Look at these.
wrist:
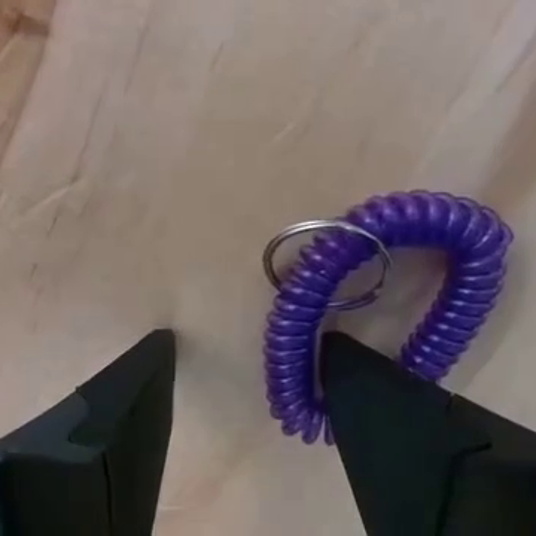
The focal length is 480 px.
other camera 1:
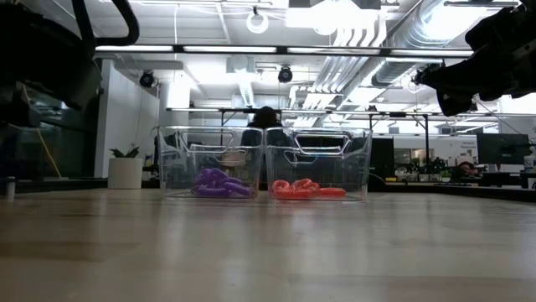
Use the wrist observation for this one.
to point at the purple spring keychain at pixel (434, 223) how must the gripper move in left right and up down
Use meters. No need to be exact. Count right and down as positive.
+0.03, -0.03
